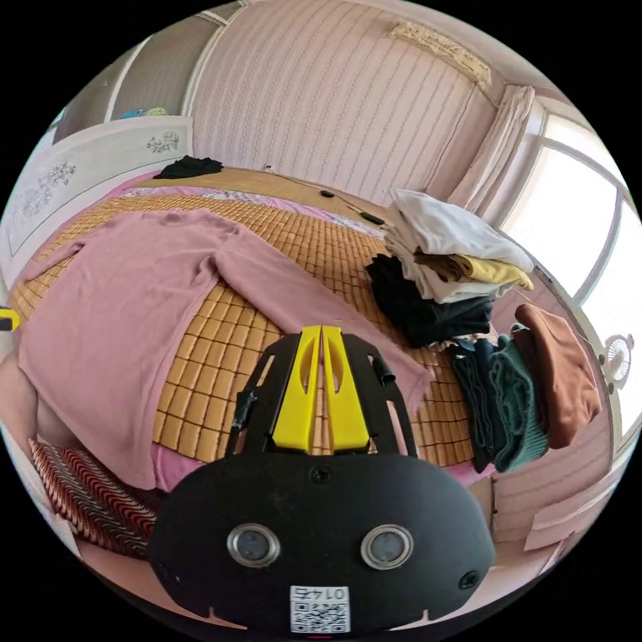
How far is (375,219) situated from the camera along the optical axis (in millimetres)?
1078

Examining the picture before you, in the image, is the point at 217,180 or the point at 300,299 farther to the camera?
the point at 217,180

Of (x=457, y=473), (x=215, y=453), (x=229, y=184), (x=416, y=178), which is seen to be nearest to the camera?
(x=215, y=453)

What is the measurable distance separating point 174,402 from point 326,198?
54.86 inches

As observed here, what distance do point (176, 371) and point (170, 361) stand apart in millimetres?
20

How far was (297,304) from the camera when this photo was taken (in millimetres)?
378

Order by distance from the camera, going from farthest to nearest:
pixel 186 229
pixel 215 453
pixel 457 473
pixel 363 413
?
pixel 186 229 → pixel 457 473 → pixel 215 453 → pixel 363 413

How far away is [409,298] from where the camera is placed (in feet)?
1.364

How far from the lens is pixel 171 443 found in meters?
0.166

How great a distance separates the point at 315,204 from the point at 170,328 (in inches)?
40.65

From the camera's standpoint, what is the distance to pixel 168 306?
276 mm

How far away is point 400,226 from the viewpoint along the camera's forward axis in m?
0.423

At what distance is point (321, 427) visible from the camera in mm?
243

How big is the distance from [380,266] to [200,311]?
453 millimetres

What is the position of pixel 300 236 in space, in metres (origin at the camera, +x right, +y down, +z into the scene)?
(-0.079, -0.320, 0.614)

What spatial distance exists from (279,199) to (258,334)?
89.6cm

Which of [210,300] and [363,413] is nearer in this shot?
[363,413]

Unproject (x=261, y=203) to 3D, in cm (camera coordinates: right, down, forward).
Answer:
(-29.3, -58.7, 75.2)

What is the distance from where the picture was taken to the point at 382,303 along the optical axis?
46.8 centimetres

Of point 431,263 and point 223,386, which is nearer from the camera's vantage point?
point 223,386

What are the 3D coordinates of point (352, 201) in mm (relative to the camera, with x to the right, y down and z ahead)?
(249, -1054, 1360)

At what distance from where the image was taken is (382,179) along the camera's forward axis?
4.902 ft

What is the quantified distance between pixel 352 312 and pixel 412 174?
2.012m
